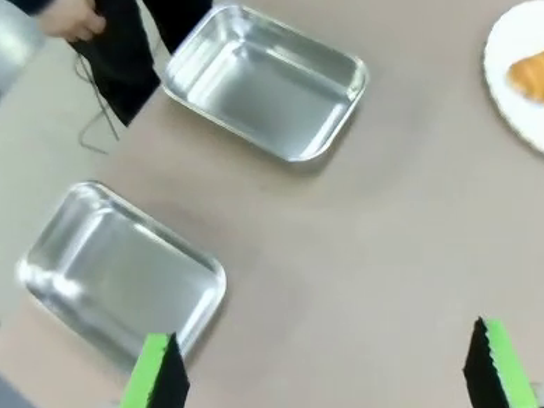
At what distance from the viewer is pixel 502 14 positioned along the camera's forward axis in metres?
0.538

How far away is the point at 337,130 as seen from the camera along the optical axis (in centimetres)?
46.8

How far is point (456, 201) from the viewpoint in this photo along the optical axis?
0.475 m

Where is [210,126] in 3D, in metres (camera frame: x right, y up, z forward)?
(-0.065, 0.082, 0.528)

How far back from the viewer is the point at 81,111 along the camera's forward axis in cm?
161.5

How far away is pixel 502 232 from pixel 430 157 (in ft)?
0.346

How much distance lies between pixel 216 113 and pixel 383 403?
331 millimetres

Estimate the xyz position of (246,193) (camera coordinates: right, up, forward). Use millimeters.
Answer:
(-25, 10, 501)

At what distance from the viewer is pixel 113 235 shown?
49.7 centimetres

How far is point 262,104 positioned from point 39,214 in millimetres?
1246

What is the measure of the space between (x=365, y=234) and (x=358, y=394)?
15.1 centimetres

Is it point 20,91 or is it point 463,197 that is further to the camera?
point 20,91

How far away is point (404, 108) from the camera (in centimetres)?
51.2

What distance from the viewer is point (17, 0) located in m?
0.610

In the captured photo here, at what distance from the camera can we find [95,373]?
1.512 feet

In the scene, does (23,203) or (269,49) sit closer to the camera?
(269,49)

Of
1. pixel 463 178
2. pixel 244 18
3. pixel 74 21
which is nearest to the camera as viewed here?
pixel 463 178

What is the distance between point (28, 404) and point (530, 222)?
3.139ft

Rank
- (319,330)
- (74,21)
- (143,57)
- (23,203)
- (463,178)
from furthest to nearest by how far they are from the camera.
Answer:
1. (23,203)
2. (143,57)
3. (74,21)
4. (463,178)
5. (319,330)

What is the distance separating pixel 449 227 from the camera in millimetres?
469

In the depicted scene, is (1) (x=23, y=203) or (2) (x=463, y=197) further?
(1) (x=23, y=203)

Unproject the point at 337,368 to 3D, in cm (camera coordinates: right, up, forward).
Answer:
(5.9, -14.9, 44.0)

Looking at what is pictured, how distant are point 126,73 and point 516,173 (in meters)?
0.819
